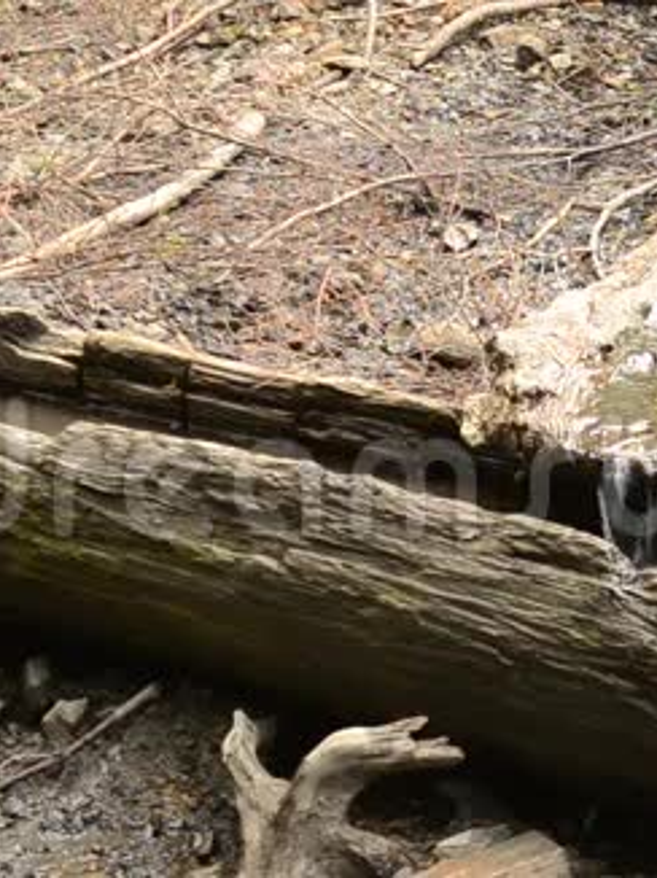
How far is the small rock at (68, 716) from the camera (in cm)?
353.9
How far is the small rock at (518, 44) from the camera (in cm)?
566.0
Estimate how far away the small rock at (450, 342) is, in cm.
396.5
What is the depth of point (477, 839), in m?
3.033
